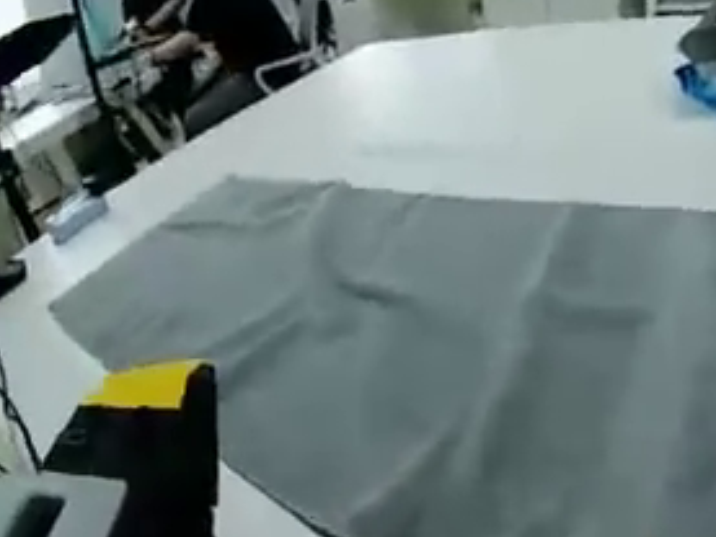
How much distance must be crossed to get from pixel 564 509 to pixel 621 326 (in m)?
0.14

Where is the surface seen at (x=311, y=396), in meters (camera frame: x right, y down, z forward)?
(-0.035, 0.089, 0.371)

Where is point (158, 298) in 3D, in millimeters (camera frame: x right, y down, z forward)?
(-210, 40, 549)

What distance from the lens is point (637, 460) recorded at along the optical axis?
0.24 metres

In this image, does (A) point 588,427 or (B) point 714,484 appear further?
(A) point 588,427

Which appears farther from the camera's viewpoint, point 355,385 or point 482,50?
point 482,50

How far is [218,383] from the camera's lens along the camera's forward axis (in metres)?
0.41

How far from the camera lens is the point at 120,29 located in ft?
6.01

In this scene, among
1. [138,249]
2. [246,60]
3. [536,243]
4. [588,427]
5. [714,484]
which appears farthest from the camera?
[246,60]

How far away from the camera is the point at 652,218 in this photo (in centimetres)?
39.9

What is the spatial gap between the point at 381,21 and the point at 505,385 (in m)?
3.38

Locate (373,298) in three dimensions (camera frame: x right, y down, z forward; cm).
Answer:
(1.2, 2.4, 44.3)

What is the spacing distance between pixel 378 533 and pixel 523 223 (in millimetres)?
300

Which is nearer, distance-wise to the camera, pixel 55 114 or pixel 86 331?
pixel 86 331

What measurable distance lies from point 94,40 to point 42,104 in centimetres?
132.4

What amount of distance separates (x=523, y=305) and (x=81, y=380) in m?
0.40

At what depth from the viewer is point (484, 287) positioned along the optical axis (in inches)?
16.01

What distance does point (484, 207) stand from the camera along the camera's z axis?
1.642ft

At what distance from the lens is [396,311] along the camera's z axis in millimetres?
419

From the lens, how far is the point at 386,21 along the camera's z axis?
3264mm

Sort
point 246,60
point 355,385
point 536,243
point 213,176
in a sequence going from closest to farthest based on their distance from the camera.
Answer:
point 355,385 < point 536,243 < point 213,176 < point 246,60

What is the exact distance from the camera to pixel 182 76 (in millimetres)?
2514

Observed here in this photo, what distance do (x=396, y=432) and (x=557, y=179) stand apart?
0.31m
